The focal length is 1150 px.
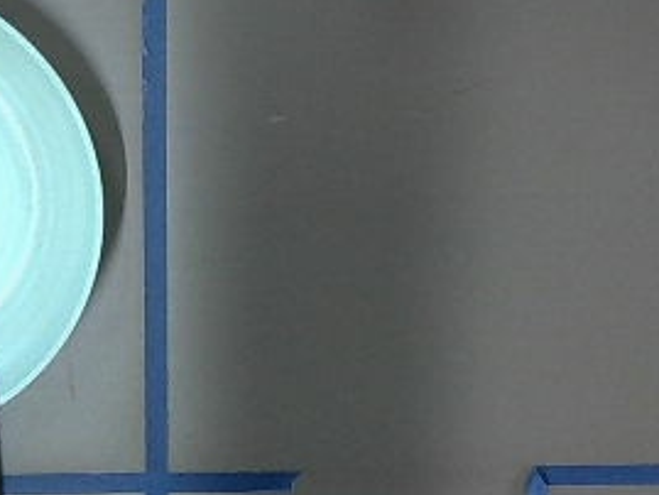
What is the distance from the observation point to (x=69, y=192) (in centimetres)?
46.0

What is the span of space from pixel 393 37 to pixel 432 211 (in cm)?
7.6

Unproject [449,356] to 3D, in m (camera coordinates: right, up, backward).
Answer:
(0.052, -0.047, -0.510)

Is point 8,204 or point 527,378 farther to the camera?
point 527,378

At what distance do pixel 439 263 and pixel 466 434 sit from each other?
0.264 ft

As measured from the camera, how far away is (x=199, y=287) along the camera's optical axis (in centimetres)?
49.0

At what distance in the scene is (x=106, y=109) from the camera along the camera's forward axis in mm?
463

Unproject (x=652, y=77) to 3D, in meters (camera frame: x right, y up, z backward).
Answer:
(0.135, 0.071, -0.483)

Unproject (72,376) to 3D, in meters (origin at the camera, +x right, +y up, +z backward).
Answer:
(-0.111, -0.055, -0.497)

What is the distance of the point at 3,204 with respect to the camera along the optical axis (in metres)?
0.467

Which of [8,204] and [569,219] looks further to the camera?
[569,219]

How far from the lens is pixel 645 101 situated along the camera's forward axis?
19.10 inches

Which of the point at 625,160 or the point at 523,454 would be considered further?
the point at 523,454

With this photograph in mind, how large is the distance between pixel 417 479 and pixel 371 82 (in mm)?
180

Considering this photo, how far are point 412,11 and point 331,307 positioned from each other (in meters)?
0.131

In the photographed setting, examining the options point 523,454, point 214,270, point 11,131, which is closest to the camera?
point 11,131

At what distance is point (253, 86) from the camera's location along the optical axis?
0.467 m

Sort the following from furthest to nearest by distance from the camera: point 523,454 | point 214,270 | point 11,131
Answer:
point 523,454
point 214,270
point 11,131

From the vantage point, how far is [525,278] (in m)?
0.503

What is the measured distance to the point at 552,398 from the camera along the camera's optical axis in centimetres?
52.1

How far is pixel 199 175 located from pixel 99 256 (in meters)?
0.055

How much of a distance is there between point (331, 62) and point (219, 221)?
82mm

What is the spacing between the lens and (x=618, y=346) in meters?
0.517
